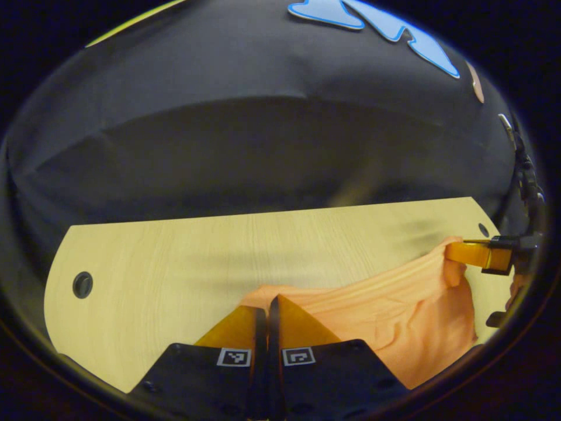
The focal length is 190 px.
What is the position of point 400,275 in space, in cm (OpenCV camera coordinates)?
(16.3, 9.6, 19.9)

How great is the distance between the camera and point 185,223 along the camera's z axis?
1.007 ft

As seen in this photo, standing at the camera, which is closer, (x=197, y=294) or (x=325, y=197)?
(x=197, y=294)

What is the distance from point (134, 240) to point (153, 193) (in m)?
0.116

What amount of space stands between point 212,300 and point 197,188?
0.655 ft

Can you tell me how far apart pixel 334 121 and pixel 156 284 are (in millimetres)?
393

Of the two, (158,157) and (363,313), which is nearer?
(363,313)

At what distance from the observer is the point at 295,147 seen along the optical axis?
0.838ft

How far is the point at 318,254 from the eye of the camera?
281 millimetres

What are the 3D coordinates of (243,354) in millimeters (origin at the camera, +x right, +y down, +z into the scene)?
(-13, 67, 54)

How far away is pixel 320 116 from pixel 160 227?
341 millimetres

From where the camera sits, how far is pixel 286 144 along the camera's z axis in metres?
0.250

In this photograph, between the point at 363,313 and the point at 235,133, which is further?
the point at 235,133

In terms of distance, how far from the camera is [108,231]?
0.913 ft

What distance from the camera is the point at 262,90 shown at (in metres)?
0.188

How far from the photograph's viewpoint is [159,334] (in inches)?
6.93

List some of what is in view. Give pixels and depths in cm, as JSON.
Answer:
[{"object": "light wooden table", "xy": [172, 264], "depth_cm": 25.5}, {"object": "orange shirt", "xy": [394, 316], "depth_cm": 15.6}]

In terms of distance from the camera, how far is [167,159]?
231 millimetres
